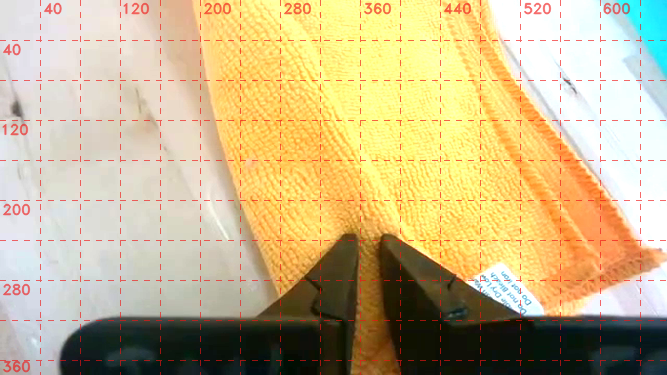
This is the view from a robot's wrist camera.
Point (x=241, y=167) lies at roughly 4 inches from the camera.
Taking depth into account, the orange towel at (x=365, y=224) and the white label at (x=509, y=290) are 2 inches apart.
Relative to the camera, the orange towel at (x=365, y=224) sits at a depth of 4 inches.
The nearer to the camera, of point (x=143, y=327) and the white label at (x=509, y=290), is point (x=143, y=327).
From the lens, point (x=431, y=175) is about 5 inches away.
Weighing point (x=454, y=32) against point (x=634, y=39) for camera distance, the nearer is point (x=454, y=32).
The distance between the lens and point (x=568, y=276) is 5 inches.
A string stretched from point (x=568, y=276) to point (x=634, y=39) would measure 6 inches.
